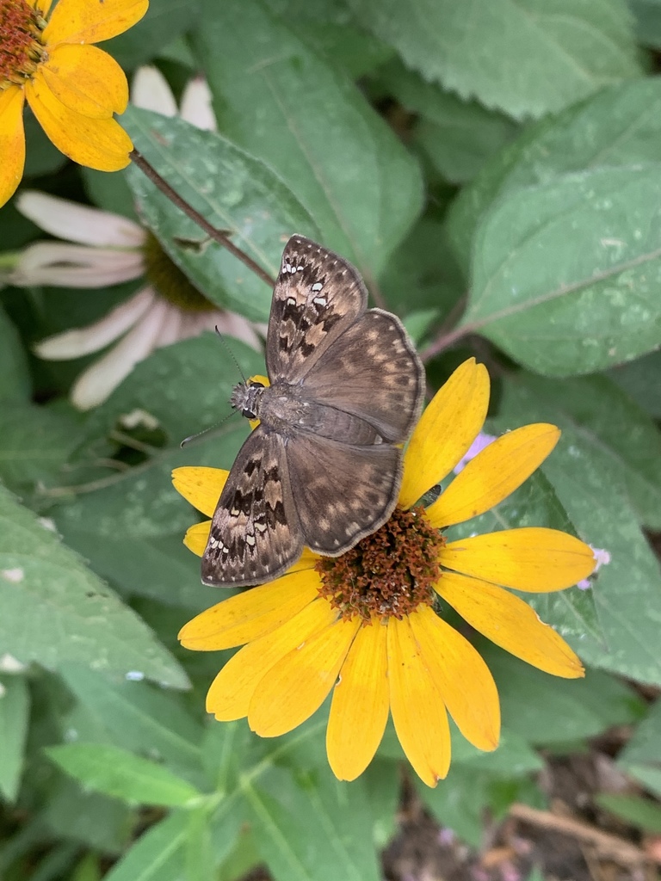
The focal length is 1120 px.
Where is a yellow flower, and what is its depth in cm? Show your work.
Location: (399, 601)
Edge pixels: (251, 725), (558, 436)
Apparent size = √((558 - 251)² + (725 - 436)²) = 422 px
Real size ≈ 4.7 cm
Depth = focal length · real size / apparent size = 1120 · 4.7 / 422 = 12.5 cm
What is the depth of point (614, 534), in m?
0.135
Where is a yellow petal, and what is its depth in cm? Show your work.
Location: (416, 705)
Edge pixels: (395, 618), (435, 783)
Apparent size = √((435 - 395)² + (783 - 618)²) = 170 px
Real size ≈ 1.9 cm
Depth = focal length · real size / apparent size = 1120 · 1.9 / 170 = 12.5 cm
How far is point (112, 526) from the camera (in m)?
0.138
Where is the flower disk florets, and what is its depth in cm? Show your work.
Location: (386, 569)
Edge pixels: (331, 604), (441, 535)
Apparent size = √((441 - 331)² + (604 - 535)²) = 130 px
Real size ≈ 1.5 cm
Depth = focal length · real size / apparent size = 1120 · 1.5 / 130 = 12.9 cm
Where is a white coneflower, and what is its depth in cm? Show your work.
Location: (117, 263)
Edge pixels: (101, 401), (144, 68)
Apparent size = √((144 - 101)² + (401 - 68)²) = 336 px
Real size ≈ 5.0 cm
Depth = focal length · real size / apparent size = 1120 · 5.0 / 336 = 16.7 cm
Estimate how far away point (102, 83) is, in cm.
11.4
